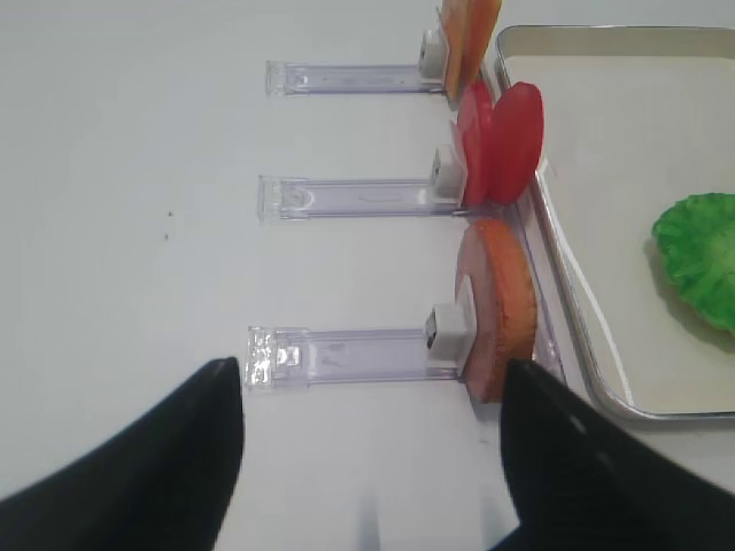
[request] Depth of pixel [482, 242] from the viewer?
1) 0.587 m
2) 0.406 m
3) 0.194 m
4) 0.281 m
[reply] 4
[request] Tell me the distance between the camera and pixel [69, 256].
1) 0.393 m
2) 0.213 m
3) 0.116 m
4) 0.063 m
[reply] 1
[request] How far into the scene is pixel [288, 382], counting from the camera?
1) 0.159 m
2) 0.335 m
[reply] 2
[request] Seen from the camera, which is farther off, pixel [148, 357] or pixel [40, 169]?
1) pixel [40, 169]
2) pixel [148, 357]
[reply] 1
[request] Give me the direct distance from pixel [482, 242] to pixel [580, 472].
1) 0.204 m
2) 0.056 m
3) 0.107 m
4) 0.390 m
[reply] 1
[request] Please report the distance between the lens and pixel [561, 397].
1) 0.097 m
2) 0.020 m
3) 0.034 m
4) 0.057 m
[reply] 1
[request] Camera-to-pixel [580, 472] range?
1) 0.027 m
2) 0.046 m
3) 0.015 m
4) 0.081 m
[reply] 4
